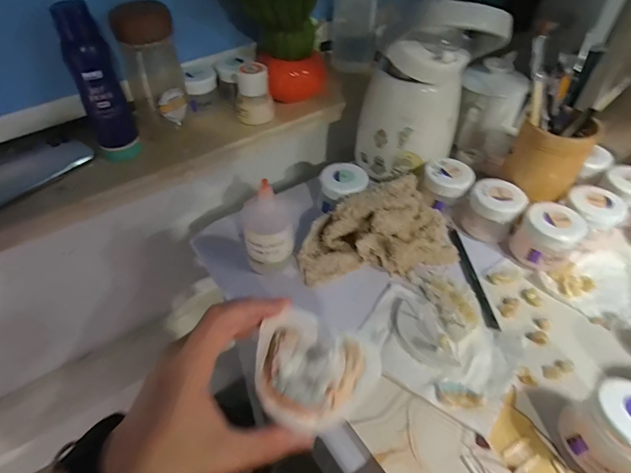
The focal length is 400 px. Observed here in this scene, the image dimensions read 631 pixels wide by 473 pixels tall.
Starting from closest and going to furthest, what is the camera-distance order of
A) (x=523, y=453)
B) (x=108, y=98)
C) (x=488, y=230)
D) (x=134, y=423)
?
1. (x=134, y=423)
2. (x=523, y=453)
3. (x=108, y=98)
4. (x=488, y=230)

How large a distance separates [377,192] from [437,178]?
0.074 meters

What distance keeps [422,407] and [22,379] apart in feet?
1.876

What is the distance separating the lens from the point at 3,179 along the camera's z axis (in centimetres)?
42.3

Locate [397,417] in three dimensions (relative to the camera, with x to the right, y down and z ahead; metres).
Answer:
(0.061, 0.137, 0.305)

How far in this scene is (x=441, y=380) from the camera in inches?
12.73

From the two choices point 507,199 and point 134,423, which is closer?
point 134,423

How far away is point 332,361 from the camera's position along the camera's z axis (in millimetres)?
241

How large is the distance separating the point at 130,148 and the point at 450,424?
0.426m

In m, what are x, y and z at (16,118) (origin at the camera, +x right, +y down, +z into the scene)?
(-0.346, -0.136, 0.433)

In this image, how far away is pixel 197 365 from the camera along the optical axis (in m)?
0.216

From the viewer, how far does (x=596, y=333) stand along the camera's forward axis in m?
0.363

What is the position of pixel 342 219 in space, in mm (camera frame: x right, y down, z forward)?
(26, -17, 406)

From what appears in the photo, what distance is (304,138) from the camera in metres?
0.613

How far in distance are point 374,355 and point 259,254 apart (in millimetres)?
158

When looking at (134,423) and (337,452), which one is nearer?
(134,423)

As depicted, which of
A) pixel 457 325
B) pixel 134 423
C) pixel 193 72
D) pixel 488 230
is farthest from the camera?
pixel 193 72

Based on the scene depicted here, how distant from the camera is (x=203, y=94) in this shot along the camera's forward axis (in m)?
0.494

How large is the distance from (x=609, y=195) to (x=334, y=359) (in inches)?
13.64

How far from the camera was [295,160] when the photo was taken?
24.66 inches

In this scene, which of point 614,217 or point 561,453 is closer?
point 561,453

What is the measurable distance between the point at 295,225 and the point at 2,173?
0.346 metres

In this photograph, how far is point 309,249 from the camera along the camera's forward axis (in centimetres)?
41.1
